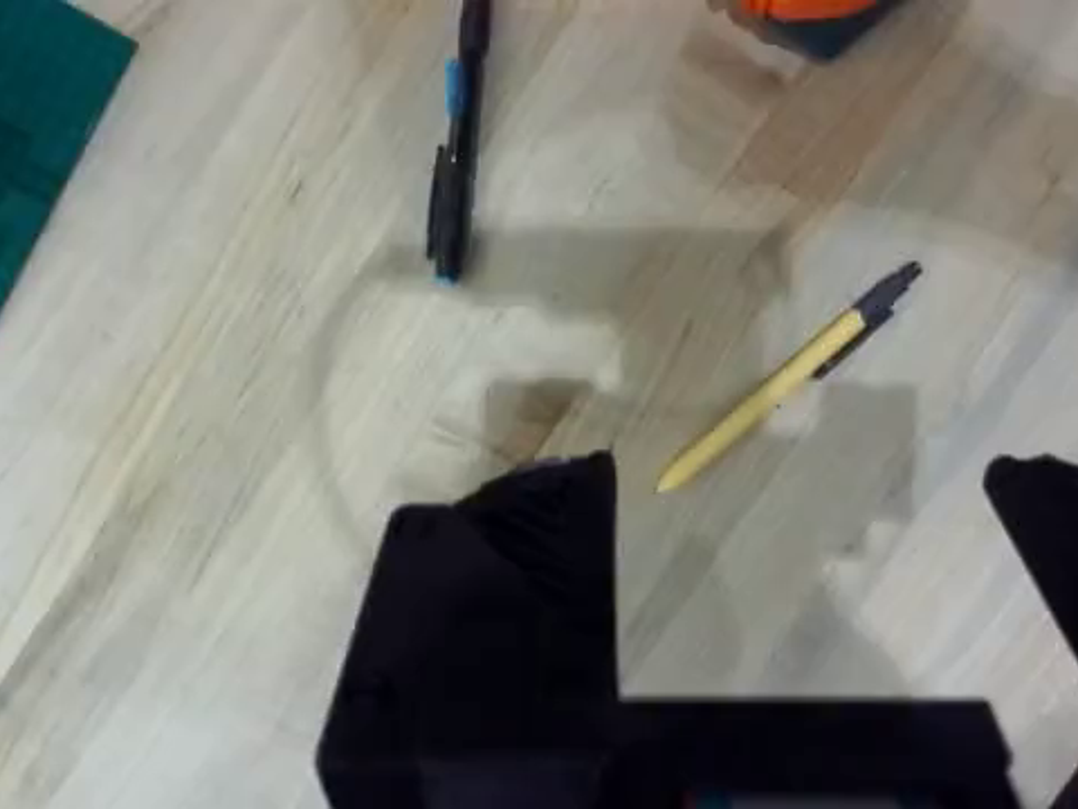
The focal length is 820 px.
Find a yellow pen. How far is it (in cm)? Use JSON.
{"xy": [856, 324], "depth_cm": 34.9}
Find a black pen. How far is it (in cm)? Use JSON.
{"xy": [457, 156], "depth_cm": 33.8}
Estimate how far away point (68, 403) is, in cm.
34.8
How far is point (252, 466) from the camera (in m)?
0.353
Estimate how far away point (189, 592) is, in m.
0.357
